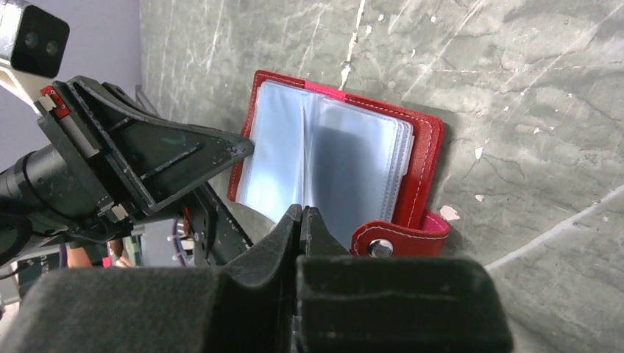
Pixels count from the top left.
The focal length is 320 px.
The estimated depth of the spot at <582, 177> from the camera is 10.0 cm.
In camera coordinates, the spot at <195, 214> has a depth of 37.7 cm.
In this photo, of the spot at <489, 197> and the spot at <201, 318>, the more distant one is the spot at <489, 197>.
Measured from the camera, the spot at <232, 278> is 4.1 cm away.
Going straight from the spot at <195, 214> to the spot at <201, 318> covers 37.2 cm.
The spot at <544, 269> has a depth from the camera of 11.1 cm.
